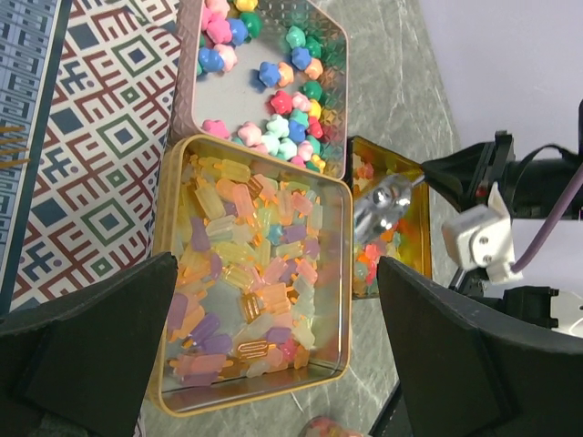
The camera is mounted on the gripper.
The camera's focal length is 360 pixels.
Q: Please report the distance between the lens and the point at (345, 314).
A: 13.2 inches.
Q: Please report the distance between the lens and the point at (269, 131).
A: 13.5 inches.
Q: Please report the distance between the lens and the point at (365, 199).
A: 15.5 inches.
